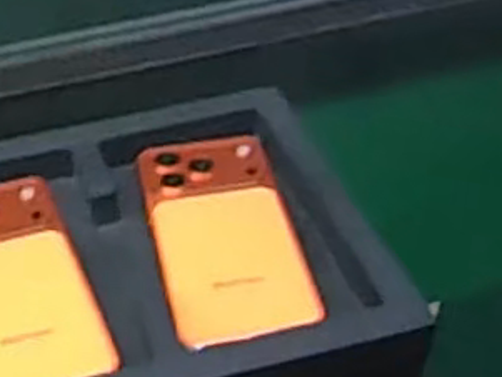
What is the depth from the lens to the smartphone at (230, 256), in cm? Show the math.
Edges: (206, 140), (252, 339)
True size across the view ≈ 11.2 cm
Size in the image = √((252 - 206)² + (339 - 140)²) = 204 px
Focal length ≈ 990 px
Depth = focal length · true size / size in the image = 990 · 11.2 / 204 = 54.4 cm
